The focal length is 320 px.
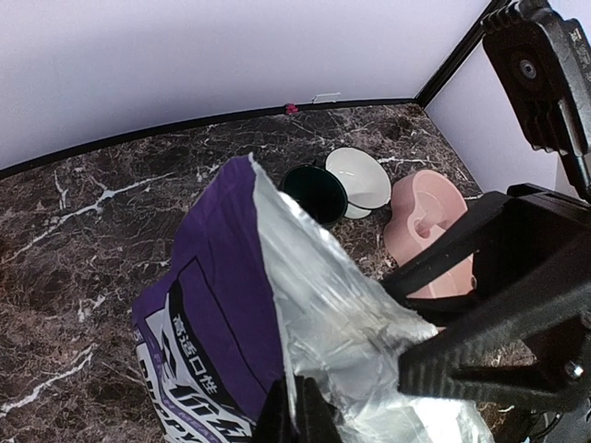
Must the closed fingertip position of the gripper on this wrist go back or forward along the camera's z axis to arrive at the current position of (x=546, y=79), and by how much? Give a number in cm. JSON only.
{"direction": "back", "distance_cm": 1.7}

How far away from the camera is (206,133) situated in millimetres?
487

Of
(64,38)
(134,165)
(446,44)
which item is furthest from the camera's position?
(446,44)

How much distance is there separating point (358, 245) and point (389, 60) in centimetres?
42.2

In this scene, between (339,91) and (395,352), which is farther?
(339,91)

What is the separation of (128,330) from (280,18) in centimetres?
47.1

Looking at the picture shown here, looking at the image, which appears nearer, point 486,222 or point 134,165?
point 486,222

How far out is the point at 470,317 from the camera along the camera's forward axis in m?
0.081

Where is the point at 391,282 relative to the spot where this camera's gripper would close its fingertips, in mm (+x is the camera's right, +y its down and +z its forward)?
(37, -31, 23)

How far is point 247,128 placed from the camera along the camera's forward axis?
20.47 inches

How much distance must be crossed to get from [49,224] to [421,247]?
1.738 feet

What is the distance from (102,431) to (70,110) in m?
0.416

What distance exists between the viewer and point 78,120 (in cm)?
37.8

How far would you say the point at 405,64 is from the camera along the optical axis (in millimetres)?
641

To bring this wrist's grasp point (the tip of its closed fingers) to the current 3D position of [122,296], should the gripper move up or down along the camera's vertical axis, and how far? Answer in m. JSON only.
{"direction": "down", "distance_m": 0.034}

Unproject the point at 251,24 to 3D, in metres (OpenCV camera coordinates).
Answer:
(-0.052, -0.286, 0.394)

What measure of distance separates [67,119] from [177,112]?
18.1 centimetres

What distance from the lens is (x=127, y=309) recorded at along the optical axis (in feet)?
1.088

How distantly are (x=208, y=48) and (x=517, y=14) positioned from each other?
0.421m

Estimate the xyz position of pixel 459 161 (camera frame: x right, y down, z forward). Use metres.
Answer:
(0.421, -0.150, 0.693)

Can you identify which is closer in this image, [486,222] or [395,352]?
[395,352]

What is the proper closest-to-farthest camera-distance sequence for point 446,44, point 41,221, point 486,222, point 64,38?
1. point 486,222
2. point 64,38
3. point 41,221
4. point 446,44

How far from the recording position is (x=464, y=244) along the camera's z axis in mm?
112

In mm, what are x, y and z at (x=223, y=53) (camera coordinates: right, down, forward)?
(-97, -251, 421)

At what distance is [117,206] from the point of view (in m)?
0.385

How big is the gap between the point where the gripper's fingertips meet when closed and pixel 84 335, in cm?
32.5

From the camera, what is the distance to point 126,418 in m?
0.273
